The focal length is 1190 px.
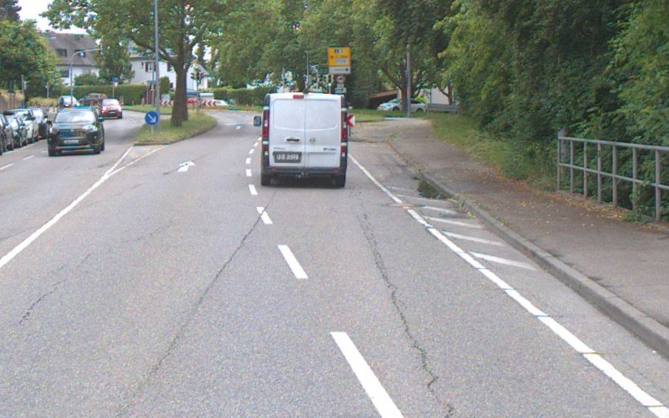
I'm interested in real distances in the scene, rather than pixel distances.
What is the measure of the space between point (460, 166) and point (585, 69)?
9242 millimetres

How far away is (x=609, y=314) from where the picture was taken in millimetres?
9872

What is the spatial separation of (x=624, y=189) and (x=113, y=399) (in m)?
15.1

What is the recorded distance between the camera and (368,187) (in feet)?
83.8

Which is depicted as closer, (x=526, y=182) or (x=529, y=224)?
(x=529, y=224)

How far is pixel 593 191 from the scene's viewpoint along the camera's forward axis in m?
23.3

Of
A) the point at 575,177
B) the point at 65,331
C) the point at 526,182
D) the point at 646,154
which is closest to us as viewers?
the point at 65,331

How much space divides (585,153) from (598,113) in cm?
189

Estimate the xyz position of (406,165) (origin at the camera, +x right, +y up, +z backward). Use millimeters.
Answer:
(2043, 1171, -33862)

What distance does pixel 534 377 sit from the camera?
7.47 m

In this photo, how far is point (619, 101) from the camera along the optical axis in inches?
812

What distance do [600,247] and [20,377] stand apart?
8.30 meters

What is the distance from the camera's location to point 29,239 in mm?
14769

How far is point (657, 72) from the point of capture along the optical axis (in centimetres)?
1680

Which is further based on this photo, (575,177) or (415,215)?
(575,177)

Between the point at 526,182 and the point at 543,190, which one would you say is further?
the point at 526,182

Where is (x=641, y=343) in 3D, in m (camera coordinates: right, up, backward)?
(2.20, -0.91, -8.73)

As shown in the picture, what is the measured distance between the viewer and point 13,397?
661 cm

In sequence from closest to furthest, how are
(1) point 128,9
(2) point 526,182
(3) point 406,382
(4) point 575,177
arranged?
(3) point 406,382 → (4) point 575,177 → (2) point 526,182 → (1) point 128,9

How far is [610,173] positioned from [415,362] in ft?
40.5

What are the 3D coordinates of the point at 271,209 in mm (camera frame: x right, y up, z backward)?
(-1050, 1, -19908)

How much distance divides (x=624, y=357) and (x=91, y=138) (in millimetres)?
36661

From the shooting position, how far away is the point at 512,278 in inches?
473
